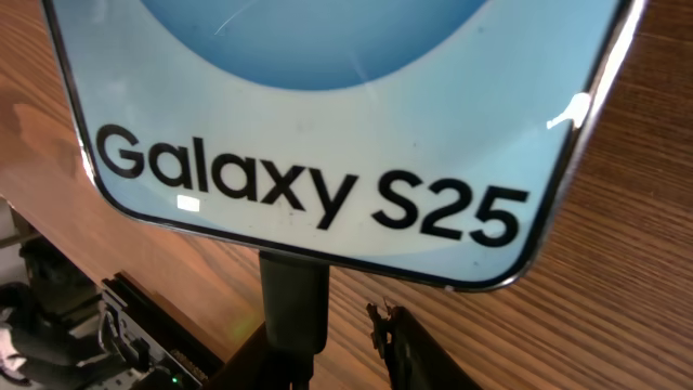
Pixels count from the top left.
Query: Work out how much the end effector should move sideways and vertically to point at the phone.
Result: Right: 0.2 centimeters and up: 6.0 centimeters
